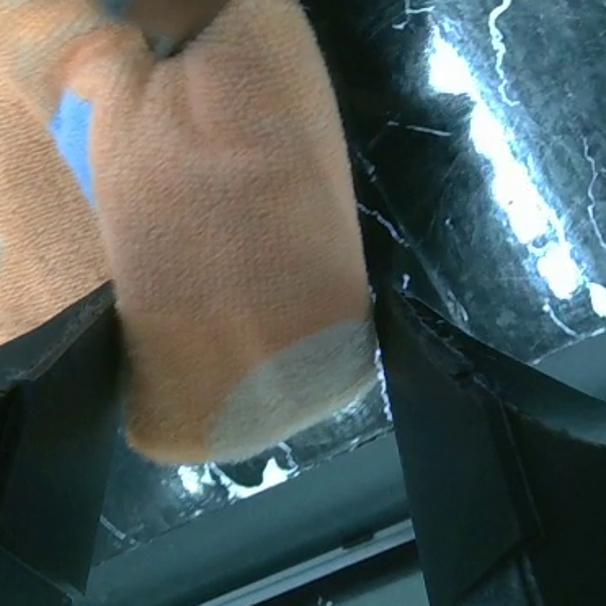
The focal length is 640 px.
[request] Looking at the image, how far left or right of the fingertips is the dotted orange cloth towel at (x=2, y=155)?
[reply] Around 61 mm to the left.
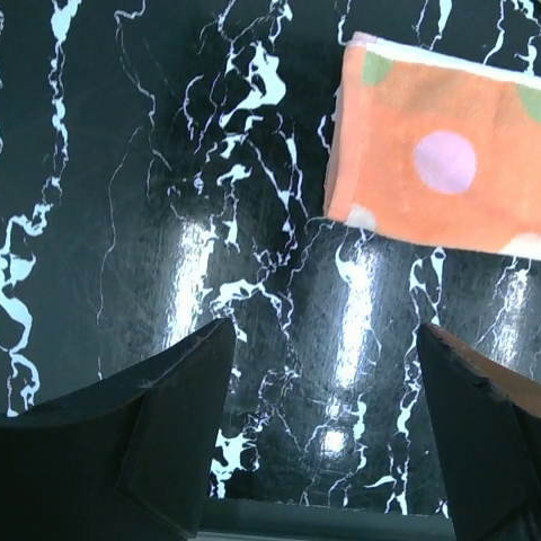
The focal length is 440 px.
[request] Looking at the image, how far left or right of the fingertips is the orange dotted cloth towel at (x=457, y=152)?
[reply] Around 86 mm to the right.
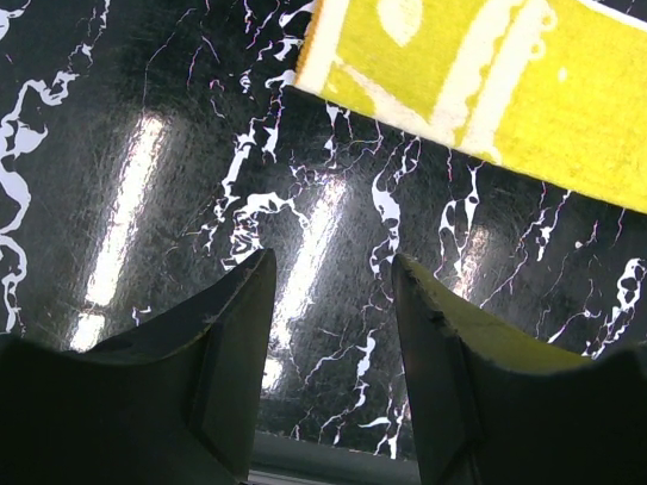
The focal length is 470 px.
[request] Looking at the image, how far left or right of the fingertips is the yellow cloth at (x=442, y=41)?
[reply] Around 65 mm to the right.
